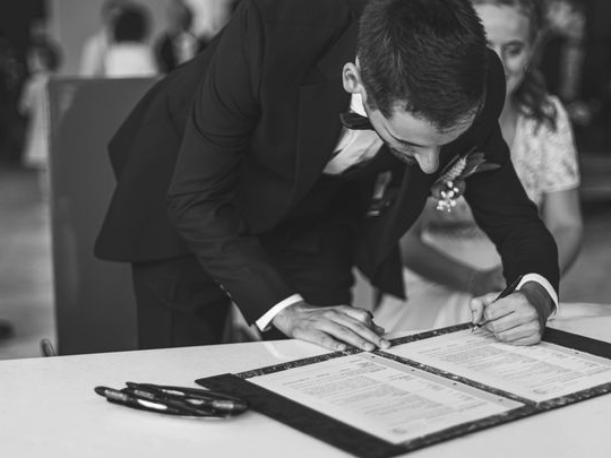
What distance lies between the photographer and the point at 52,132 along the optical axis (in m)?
2.15

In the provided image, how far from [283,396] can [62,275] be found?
3.60ft

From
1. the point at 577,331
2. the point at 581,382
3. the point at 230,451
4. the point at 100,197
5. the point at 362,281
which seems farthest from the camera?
the point at 362,281

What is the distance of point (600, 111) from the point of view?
7128 millimetres

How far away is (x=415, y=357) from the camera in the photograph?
1338mm

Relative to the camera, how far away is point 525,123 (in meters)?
2.35

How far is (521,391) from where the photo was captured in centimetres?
120

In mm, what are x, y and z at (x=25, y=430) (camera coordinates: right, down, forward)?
(-301, 216, 1106)

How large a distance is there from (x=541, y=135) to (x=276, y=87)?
90cm

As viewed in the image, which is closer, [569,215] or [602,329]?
[602,329]

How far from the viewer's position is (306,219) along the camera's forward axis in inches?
81.4

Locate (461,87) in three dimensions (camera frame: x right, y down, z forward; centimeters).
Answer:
(20, -18, 129)

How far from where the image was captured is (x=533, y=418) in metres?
1.12

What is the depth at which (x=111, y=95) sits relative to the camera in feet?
7.16

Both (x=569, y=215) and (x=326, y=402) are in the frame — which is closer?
(x=326, y=402)

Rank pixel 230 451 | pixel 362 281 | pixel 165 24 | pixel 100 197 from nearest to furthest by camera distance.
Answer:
pixel 230 451
pixel 100 197
pixel 362 281
pixel 165 24

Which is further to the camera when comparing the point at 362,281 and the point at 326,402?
the point at 362,281

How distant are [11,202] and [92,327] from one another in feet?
19.4

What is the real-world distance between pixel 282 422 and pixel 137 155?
987mm

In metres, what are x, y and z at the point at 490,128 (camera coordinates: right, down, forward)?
(0.30, -0.16, 1.67)

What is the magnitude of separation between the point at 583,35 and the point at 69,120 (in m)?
5.81

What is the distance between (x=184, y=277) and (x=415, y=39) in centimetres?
93

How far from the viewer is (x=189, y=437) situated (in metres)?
1.09
